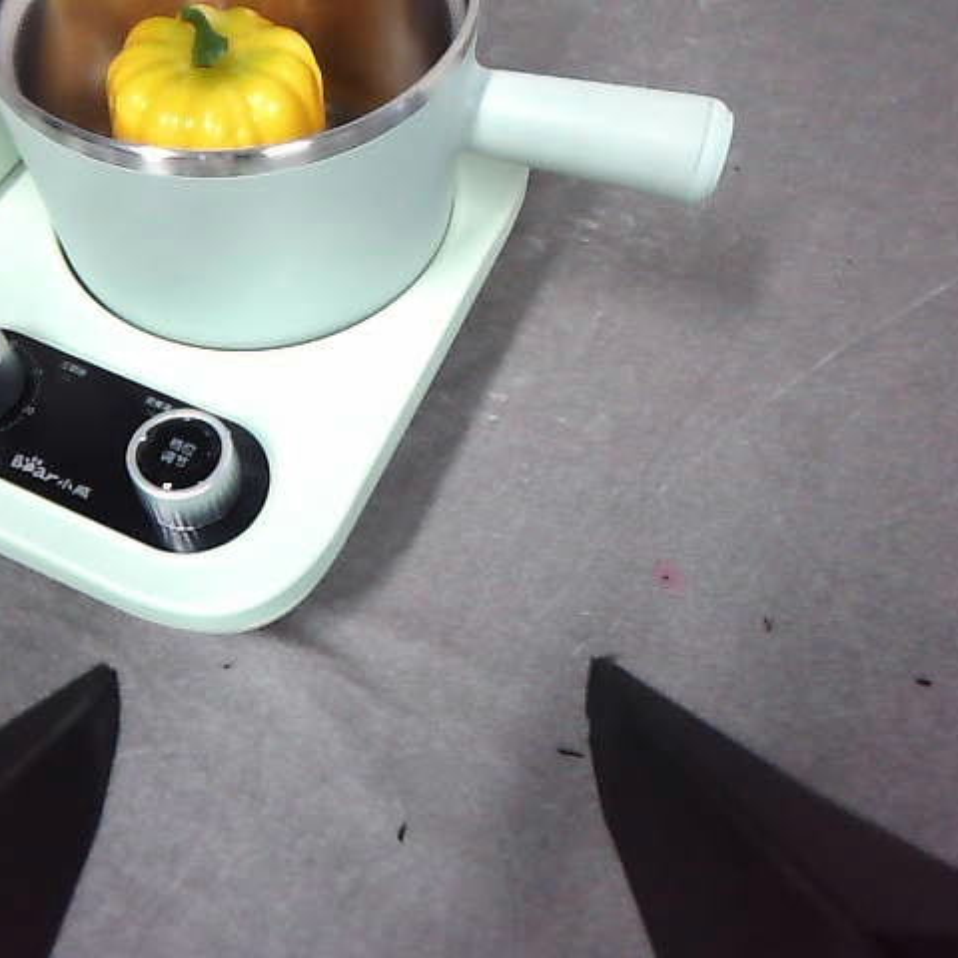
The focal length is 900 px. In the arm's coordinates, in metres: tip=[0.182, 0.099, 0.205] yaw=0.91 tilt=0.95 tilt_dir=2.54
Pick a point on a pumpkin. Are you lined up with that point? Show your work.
Pumpkin: at (218, 80)
Spot straight below the gripper: (396, 900)
Offset right in the picture ≈ -0.052 m
Offset up in the picture ≈ 0.242 m
Picture right, in the arm's axes = (cos(yaw), sin(yaw)) = (cos(0.91), sin(0.91)) = (0.614, 0.790)
Picture up, in the arm's axes = (-sin(yaw), cos(yaw)) = (-0.790, 0.614)
Move = offset right × picture right + offset up × picture up = -0.052 × (0.614, 0.790) + 0.242 × (-0.790, 0.614) = (-0.223, 0.108) m
New position = tip + move = (0.182, 0.099) + (-0.223, 0.108) = (-0.041, 0.207) m
Length of the move = √((-0.223)² + 0.108²) = 0.248 m
Lined up (within 0.02 m)? 0.248 ≥ 0.02, so no
